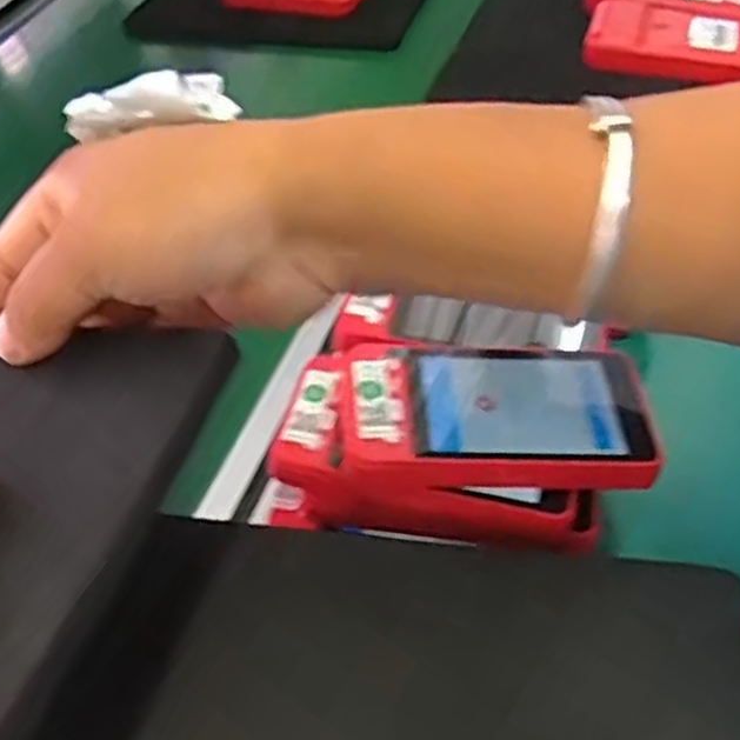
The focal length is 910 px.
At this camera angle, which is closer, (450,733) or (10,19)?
(450,733)

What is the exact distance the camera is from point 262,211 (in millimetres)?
251

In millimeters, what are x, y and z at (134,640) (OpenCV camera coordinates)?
(-77, 89, 299)

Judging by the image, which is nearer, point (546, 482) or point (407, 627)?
point (407, 627)

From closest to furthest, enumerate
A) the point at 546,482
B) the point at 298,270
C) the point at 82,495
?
the point at 82,495 → the point at 298,270 → the point at 546,482

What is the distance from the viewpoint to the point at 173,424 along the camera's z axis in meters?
0.25

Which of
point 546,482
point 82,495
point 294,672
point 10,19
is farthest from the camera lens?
point 10,19

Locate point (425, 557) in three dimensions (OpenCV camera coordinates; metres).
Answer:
(0.019, 0.066, 0.322)

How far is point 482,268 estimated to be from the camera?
0.26 metres

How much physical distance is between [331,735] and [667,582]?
4.98 inches

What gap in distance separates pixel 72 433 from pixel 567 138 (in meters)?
0.16

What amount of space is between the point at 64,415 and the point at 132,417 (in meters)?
0.02

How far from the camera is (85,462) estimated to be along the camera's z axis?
248 mm

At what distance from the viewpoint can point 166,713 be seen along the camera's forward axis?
0.950 feet

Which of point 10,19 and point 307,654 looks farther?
point 10,19

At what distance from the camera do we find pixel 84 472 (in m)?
0.24

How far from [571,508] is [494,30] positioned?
1.158ft

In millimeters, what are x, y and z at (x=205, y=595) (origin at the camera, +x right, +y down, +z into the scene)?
(-57, 78, 316)

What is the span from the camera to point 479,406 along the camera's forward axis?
14.14 inches

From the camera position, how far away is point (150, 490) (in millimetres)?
242

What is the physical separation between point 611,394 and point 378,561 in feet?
0.39

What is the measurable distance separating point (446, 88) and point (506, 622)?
0.37 metres

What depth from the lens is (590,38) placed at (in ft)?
1.80
